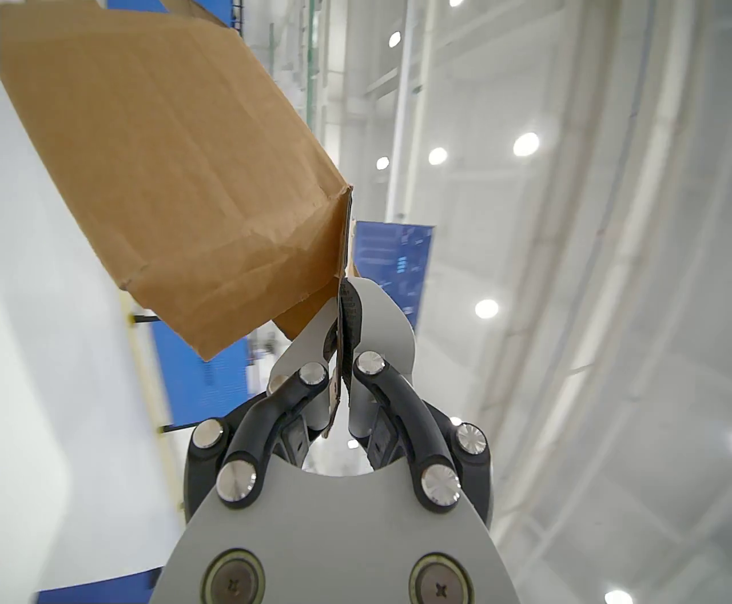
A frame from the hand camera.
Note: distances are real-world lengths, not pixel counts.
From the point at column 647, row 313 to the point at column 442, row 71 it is 4.41 m.
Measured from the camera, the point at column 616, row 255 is 2.66 m away.
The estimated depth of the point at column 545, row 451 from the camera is 3.85 m.
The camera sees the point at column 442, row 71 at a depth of 4.14 m.
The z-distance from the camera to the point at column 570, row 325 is 3.31 m.
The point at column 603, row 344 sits 3.22 m from the camera.
